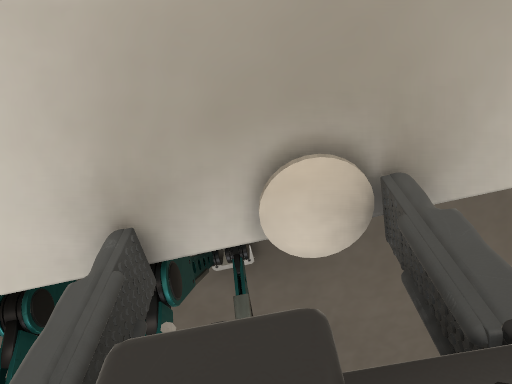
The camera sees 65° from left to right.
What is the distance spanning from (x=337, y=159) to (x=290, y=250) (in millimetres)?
39

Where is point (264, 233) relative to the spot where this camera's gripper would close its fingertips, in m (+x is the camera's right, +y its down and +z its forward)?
(0.001, 0.001, 0.001)

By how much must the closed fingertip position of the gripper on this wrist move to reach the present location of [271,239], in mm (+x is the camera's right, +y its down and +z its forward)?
(4, 2, -8)

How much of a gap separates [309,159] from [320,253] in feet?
0.126

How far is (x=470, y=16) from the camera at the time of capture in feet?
0.411

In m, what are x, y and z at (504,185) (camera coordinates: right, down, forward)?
(0.095, -0.002, 0.153)

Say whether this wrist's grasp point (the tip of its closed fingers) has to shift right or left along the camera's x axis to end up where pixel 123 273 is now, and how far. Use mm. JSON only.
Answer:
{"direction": "left", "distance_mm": 48}

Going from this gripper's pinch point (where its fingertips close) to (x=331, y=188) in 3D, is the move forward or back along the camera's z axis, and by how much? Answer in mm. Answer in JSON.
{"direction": "back", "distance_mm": 20}

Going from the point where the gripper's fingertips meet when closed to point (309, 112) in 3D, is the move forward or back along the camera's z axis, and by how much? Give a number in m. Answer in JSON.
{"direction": "back", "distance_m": 0.020}

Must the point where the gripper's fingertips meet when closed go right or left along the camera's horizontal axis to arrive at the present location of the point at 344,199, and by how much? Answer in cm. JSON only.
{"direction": "right", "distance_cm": 2.9}

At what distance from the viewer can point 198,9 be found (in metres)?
0.122

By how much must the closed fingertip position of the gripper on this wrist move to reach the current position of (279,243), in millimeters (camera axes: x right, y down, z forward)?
(7, 3, -8)

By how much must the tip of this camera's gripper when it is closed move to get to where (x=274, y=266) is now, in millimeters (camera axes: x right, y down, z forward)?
(49, 188, 941)

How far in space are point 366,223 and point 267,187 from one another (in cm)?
4.0

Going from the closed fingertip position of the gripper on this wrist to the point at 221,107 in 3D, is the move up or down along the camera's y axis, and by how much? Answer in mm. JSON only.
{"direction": "up", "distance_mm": 44}

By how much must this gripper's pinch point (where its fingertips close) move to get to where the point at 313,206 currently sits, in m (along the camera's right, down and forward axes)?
(0.018, -0.011, -0.018)

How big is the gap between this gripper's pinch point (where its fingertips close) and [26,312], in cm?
54.0

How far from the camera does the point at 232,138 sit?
0.141 m

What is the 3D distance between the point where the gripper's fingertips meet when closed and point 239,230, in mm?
9

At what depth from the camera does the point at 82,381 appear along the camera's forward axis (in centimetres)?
9.9
